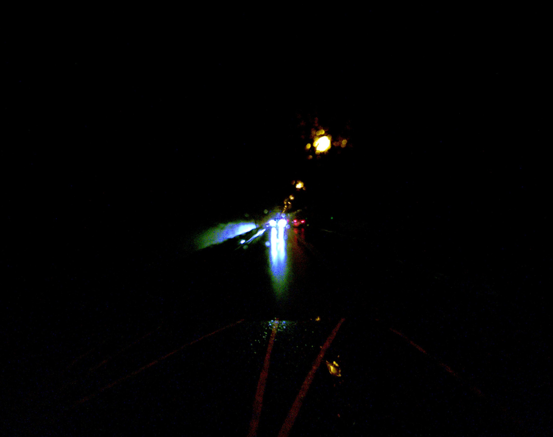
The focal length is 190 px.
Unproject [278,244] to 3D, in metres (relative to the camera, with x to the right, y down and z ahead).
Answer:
(0.07, 1.51, 12.14)

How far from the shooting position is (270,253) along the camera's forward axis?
925 cm

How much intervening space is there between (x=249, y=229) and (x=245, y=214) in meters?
2.32

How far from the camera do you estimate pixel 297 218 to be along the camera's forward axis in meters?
32.2

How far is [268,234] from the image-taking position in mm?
20425

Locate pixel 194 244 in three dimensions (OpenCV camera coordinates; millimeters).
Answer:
(-3429, 979, 8005)

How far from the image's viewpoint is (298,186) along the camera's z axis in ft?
64.2

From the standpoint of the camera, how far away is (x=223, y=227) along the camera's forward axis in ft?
40.6

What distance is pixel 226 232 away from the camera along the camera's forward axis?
508 inches

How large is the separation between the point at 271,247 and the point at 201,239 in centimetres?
397

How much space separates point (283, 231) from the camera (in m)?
23.7

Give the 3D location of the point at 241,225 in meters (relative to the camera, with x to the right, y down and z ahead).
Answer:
(-3.33, 0.47, 17.77)

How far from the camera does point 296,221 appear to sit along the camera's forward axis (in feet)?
105

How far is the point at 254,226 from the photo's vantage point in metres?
27.0
